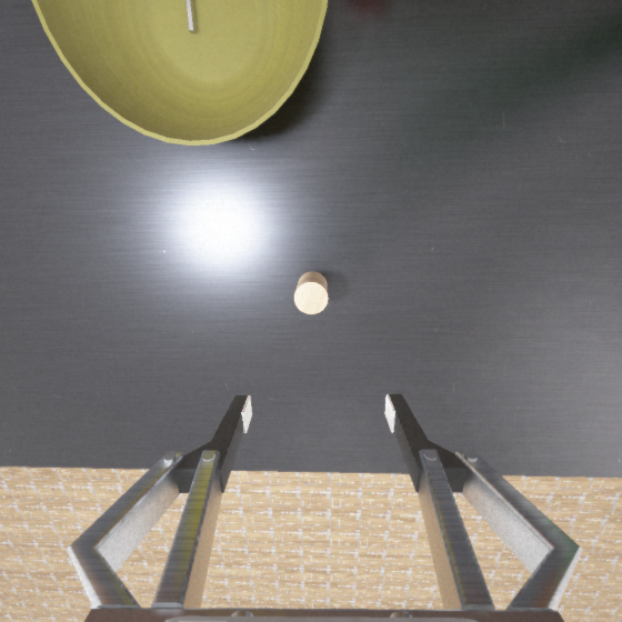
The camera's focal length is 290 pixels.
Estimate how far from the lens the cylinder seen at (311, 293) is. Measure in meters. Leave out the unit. 0.249
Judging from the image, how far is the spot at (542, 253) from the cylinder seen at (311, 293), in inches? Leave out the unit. 8.8
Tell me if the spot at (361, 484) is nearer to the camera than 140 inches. yes
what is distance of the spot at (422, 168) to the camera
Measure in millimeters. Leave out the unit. 250
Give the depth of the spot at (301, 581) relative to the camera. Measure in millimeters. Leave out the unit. 1815
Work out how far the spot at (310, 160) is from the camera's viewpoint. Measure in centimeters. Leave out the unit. 25.1
